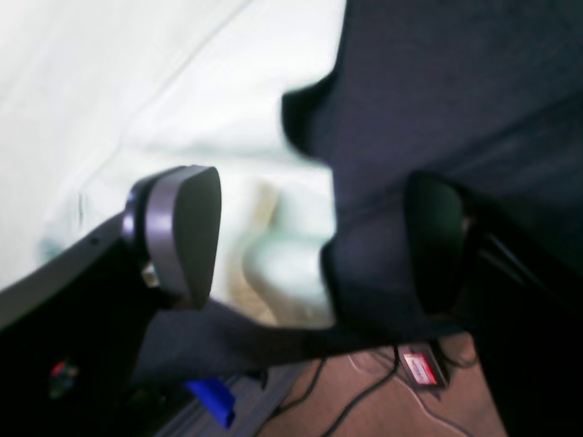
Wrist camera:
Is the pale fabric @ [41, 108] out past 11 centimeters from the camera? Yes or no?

Yes

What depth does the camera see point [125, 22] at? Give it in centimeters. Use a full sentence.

The camera is separated from point [125, 22] by 17.0 centimeters.

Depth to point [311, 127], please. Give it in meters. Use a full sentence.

The camera sees point [311, 127] at a depth of 0.133 meters.

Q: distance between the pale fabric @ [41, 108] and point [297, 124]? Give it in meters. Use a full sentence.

The estimated distance from point [297, 124] to the pale fabric @ [41, 108] is 0.191 meters.

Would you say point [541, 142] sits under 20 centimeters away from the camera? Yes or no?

Yes

